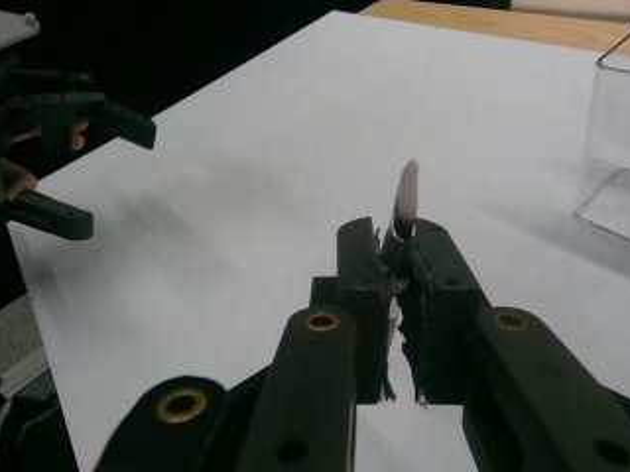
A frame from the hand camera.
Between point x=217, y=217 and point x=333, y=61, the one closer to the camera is point x=217, y=217.
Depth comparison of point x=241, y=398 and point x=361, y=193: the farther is point x=361, y=193.
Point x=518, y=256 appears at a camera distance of 0.249m.
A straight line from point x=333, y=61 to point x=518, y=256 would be 0.353m long.
